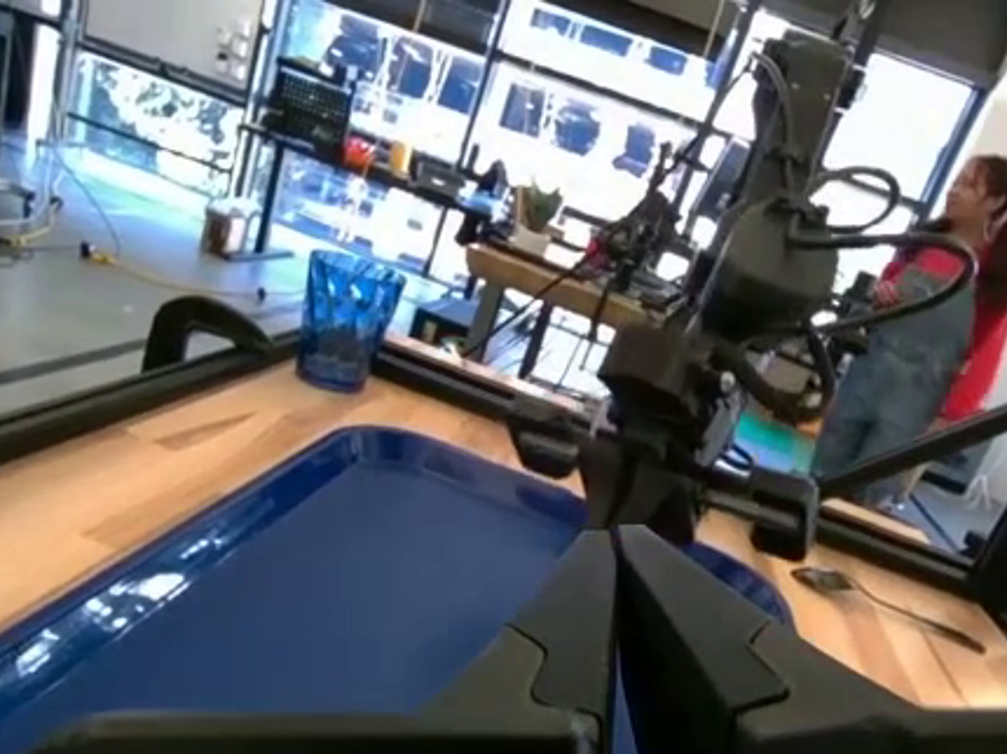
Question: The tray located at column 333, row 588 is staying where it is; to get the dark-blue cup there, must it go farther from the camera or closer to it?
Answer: closer

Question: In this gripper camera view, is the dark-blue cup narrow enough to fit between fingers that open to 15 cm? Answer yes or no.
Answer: yes

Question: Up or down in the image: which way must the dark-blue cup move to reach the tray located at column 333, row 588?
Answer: down

